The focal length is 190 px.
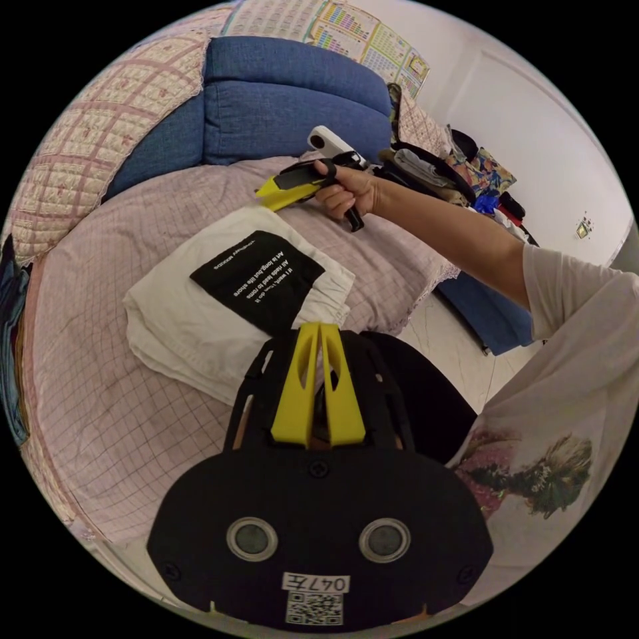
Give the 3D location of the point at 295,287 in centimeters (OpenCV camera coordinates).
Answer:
(-5.0, -7.0, 33.1)

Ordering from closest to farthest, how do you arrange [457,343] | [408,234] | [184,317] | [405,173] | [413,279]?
[184,317] < [413,279] < [408,234] < [405,173] < [457,343]

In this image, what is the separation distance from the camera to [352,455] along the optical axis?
0.05 metres

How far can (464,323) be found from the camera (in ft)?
6.17

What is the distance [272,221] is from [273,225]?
0.02 metres

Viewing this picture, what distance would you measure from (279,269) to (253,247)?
0.258ft

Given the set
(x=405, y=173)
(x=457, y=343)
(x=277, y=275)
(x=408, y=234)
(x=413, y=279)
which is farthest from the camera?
(x=457, y=343)

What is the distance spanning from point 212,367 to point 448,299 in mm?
2303

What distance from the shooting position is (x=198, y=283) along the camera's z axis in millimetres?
281

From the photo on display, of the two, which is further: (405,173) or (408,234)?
(405,173)

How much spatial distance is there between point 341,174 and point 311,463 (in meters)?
0.51

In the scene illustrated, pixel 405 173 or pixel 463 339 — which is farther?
pixel 463 339

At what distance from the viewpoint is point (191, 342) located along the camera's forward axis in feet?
0.85

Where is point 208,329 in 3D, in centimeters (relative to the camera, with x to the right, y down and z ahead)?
(-18.7, 0.5, 27.3)

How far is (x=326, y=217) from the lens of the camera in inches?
21.25

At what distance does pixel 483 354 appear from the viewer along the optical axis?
176.6 centimetres

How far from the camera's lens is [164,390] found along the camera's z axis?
224 millimetres

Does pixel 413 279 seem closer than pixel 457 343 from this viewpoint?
Yes

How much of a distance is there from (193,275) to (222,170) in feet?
2.23

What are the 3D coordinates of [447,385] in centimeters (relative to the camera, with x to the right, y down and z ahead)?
(28.8, 13.5, 36.3)

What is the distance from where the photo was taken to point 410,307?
496 mm

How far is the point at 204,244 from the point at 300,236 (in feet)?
0.75

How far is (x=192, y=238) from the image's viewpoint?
338 mm
